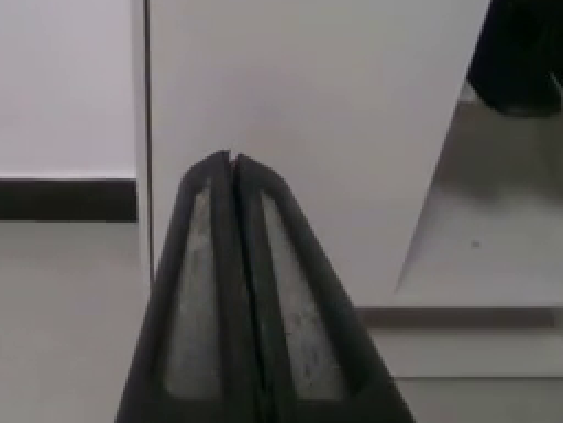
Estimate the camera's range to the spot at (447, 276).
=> Maybe 89.6 centimetres.
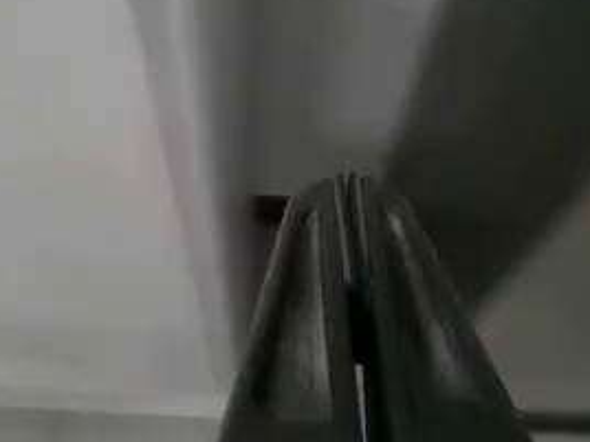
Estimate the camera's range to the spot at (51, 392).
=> Maybe 88.7 centimetres.
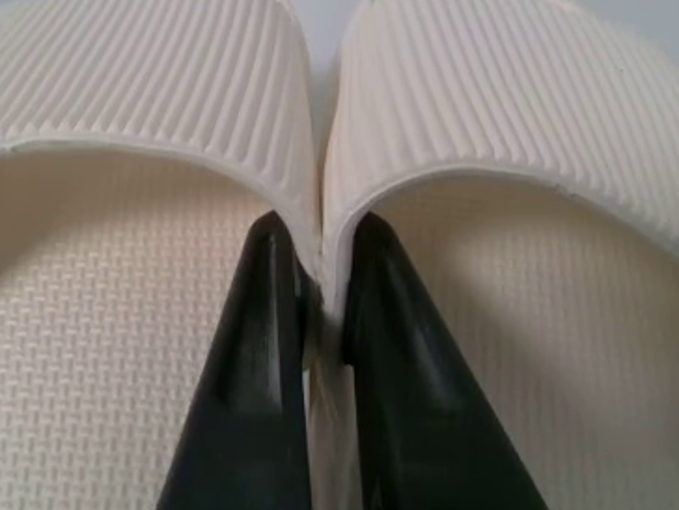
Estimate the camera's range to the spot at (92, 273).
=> Maybe 14.3 centimetres.
